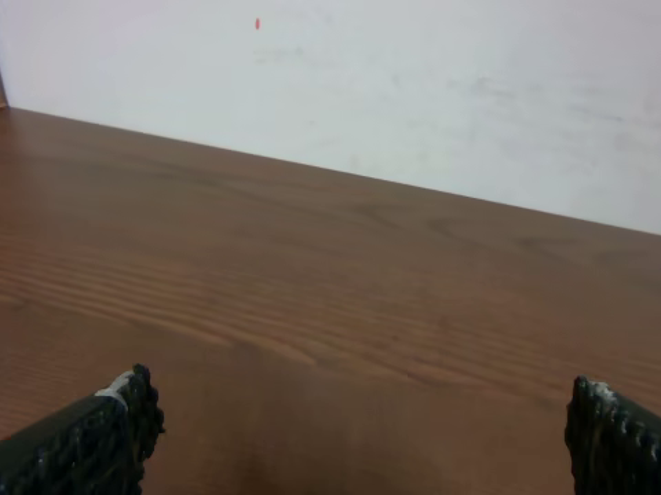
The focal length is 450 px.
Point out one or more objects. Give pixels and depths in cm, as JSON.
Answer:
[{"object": "wall", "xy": [474, 96], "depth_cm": 54.5}]

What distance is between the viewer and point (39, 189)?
0.486m

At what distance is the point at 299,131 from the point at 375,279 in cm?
27.9

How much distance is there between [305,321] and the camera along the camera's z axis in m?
0.360

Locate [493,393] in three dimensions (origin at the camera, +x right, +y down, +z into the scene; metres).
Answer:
(0.118, 0.106, 0.315)

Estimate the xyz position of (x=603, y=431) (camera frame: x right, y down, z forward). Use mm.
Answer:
(53, 36, 82)

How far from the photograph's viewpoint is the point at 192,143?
25.31 inches

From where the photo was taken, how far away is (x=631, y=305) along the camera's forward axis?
16.88 inches

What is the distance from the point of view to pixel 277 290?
0.389 m

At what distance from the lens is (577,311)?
40.9cm

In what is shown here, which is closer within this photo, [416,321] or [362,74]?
[416,321]

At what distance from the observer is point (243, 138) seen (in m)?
0.629

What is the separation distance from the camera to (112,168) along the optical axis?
54.8 cm

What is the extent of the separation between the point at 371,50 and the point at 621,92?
30.8 cm

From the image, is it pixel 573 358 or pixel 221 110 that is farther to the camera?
pixel 221 110

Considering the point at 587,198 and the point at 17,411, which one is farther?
the point at 587,198

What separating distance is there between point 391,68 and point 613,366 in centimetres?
40.9

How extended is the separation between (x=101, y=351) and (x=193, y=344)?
0.058 m
